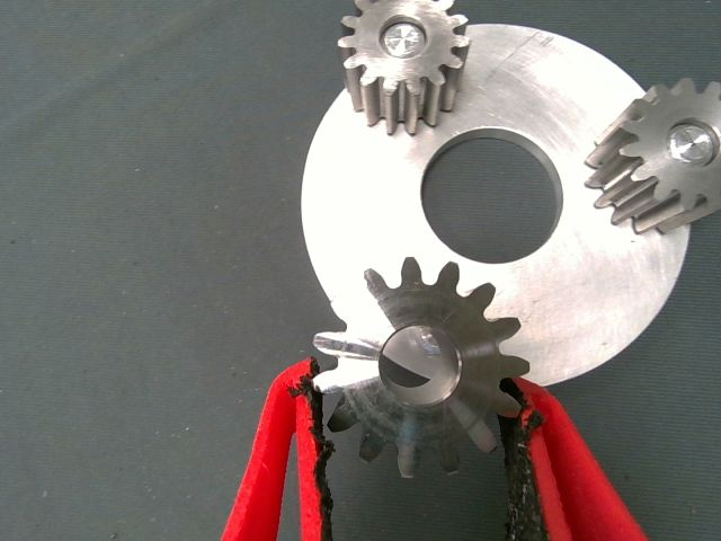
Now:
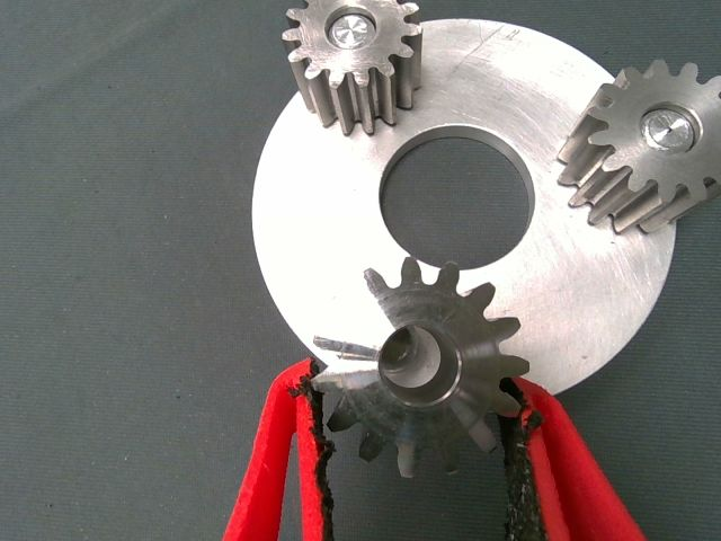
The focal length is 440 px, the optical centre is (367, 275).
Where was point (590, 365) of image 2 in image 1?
[609, 351]
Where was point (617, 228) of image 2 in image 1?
[638, 228]
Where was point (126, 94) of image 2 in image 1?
[174, 86]
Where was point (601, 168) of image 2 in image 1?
[629, 176]
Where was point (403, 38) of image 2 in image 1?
[452, 49]
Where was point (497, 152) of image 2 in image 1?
[528, 153]
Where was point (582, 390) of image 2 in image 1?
[600, 373]
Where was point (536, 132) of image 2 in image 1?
[566, 136]
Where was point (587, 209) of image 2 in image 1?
[611, 209]
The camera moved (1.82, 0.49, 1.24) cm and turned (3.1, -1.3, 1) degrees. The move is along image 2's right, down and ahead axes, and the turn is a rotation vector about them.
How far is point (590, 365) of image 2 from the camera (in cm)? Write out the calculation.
Match in image 1: (609, 351)
Lens distortion: small
With the camera's turn undone = (609, 351) rotated by (-3.1, 1.3, -1) degrees = (626, 372)
Disparity in x = 626 − 590 = 36 px
Pixels from centre = 626 − 367 = 259 px
Depth = (focal length × move right − pixels from centre × move ahead) / disparity = (440 × 1.82 − 259 × 1.24) / 36 = (800.8 − 321.16) / 36 = 479.64 / 36 = 13.3 cm
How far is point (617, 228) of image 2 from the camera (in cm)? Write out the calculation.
Match in image 1: (638, 228)
Lens distortion: small
With the camera's turn undone = (638, 228) rotated by (-3.1, 1.3, -1) degrees = (650, 247)
Disparity in x = 650 − 617 = 33 px
Pixels from centre = 650 − 367 = 283 px
Depth = (focal length × move right − pixels from centre × move ahead) / disparity = (440 × 1.82 − 283 × 1.24) / 33 = (800.8 − 350.92) / 33 = 449.88 / 33 = 13.6 cm
